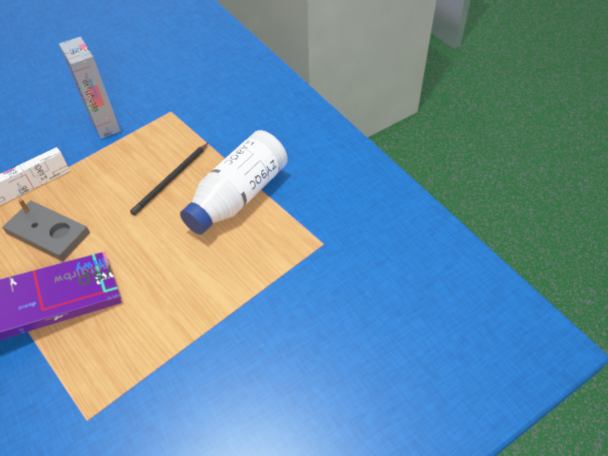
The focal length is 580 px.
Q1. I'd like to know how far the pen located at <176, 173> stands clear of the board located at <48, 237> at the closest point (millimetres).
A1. about 43 mm

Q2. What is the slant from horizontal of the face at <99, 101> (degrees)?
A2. about 90 deg

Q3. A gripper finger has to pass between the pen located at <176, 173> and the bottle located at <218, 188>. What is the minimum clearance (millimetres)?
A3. about 50 mm

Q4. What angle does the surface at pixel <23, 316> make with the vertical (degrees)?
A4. about 81 deg

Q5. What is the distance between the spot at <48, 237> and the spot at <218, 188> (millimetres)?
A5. about 174 mm

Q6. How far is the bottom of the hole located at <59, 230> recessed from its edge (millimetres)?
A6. about 8 mm

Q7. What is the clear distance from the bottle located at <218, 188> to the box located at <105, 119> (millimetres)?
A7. about 154 mm

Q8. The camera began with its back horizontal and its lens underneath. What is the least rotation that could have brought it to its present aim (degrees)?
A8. about 38 deg

